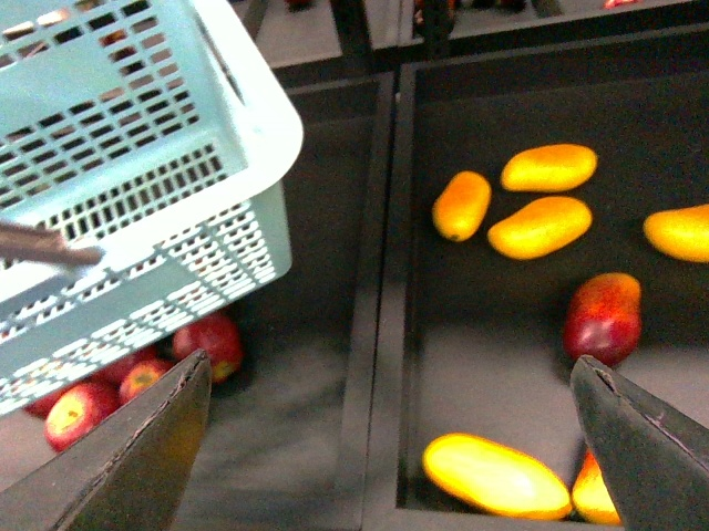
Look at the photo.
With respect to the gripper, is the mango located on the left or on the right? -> right
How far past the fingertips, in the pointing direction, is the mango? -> 26.7 cm
